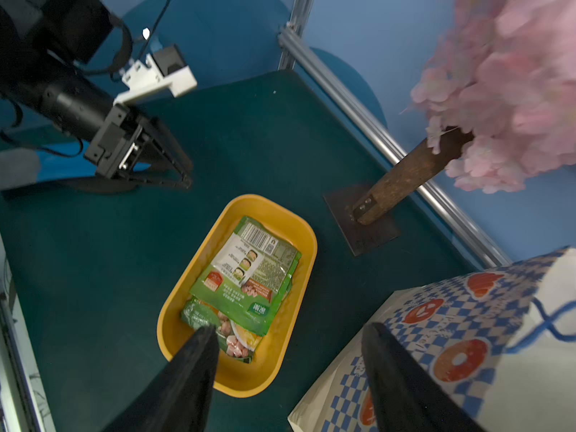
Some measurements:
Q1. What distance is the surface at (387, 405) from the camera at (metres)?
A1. 0.082 m

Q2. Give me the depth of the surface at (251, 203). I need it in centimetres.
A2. 43.0 cm

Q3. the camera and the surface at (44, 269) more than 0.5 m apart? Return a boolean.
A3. false

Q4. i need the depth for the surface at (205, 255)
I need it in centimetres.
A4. 38.1 cm

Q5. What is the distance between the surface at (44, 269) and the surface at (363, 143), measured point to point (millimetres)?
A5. 694 mm

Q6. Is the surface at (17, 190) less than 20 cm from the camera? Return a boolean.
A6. false

